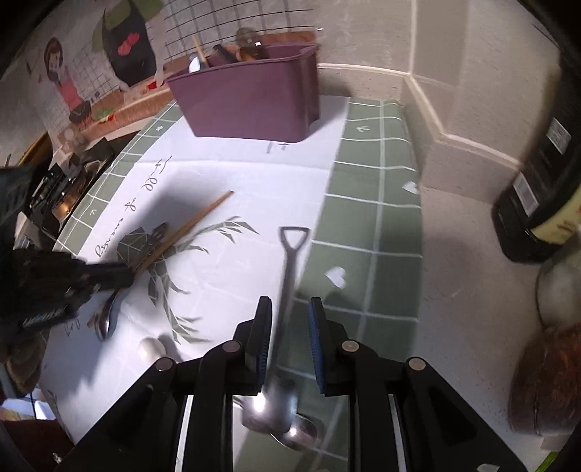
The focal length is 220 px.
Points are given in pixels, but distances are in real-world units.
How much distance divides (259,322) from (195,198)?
16.8cm

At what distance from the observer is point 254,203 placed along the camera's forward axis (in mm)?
196

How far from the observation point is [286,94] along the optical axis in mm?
182

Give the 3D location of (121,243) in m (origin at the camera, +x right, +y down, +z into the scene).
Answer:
(-0.190, -0.004, 0.200)

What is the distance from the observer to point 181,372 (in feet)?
0.206

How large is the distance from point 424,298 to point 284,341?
10.2 cm

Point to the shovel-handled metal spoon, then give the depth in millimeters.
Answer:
(289, 276), 157 millimeters

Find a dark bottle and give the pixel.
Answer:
(541, 203)

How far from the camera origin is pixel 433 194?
6.99 inches

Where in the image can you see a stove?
(65, 189)

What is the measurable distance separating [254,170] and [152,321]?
0.568 ft

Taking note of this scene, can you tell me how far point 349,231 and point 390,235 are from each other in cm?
3.3

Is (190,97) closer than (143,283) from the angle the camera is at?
No

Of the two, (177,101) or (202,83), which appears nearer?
(202,83)

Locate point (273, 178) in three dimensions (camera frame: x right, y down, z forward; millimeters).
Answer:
(-15, -66, 209)

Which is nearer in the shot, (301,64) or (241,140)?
(301,64)

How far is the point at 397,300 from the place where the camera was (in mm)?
130

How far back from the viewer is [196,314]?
15.0cm

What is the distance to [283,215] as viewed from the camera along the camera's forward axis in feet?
0.604

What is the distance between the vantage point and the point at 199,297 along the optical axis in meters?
0.157
